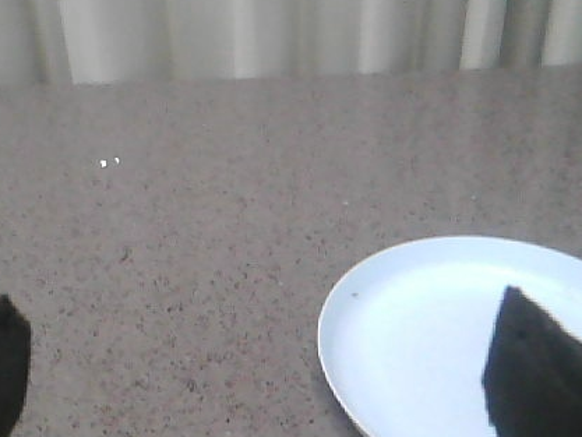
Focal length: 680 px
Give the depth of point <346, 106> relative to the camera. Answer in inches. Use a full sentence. In camera coordinates, point <346, 106> has a depth of 25.5 in.
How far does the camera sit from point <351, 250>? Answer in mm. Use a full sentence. Measured from the camera, point <351, 250> is 459 mm away.
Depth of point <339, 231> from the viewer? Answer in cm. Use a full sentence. The distance from the camera to point <339, 231> is 47.7 cm.
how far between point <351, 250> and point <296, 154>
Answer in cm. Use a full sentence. The Euclidean distance from point <351, 250> to point <296, 154> measures 14.0 cm.
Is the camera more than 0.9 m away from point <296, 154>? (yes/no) No
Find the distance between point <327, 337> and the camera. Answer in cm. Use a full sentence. The depth of point <327, 337> is 37.1 cm.
